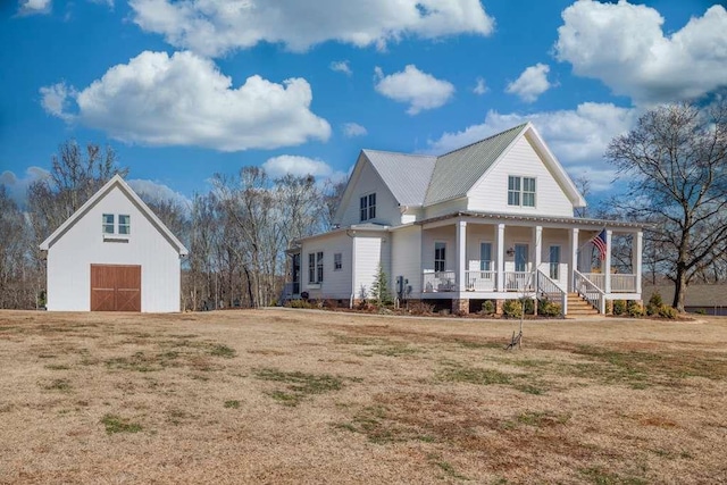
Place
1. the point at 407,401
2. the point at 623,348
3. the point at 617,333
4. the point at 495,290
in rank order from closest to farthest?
the point at 407,401 < the point at 623,348 < the point at 617,333 < the point at 495,290

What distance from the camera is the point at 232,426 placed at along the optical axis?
25.8 feet

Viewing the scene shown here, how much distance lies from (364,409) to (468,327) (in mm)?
12988

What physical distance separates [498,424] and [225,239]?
2366 inches

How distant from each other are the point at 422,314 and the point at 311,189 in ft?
125

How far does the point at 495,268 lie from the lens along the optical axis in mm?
30875

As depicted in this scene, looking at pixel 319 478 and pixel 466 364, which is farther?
pixel 466 364

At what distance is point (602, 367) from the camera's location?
1327 centimetres

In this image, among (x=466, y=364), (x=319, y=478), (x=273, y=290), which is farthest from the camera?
(x=273, y=290)

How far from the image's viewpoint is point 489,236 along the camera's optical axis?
31.6m

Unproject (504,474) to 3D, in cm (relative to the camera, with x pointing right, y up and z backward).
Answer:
(140, -229, -670)

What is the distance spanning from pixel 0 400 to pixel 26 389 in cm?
62

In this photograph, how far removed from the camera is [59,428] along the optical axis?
743 centimetres

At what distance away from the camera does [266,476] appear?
6.27 metres

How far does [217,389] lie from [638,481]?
566 cm

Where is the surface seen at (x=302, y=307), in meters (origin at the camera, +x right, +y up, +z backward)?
(-3.02, -3.21, -33.66)

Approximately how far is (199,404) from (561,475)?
4.55m

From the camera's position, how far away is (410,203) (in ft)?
109

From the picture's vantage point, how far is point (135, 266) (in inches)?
1258

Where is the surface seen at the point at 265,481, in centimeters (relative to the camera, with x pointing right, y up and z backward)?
(-89, -216, -615)

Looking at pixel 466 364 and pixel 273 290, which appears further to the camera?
pixel 273 290

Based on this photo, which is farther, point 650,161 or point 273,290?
point 273,290

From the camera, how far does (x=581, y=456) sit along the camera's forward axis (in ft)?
24.4
